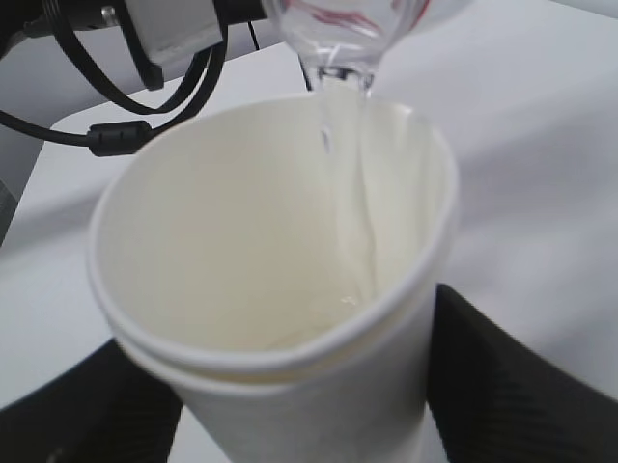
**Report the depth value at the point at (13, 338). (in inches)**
12.9

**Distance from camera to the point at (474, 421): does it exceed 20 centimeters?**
no

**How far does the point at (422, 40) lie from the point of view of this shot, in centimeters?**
56.5

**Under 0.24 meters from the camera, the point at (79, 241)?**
no

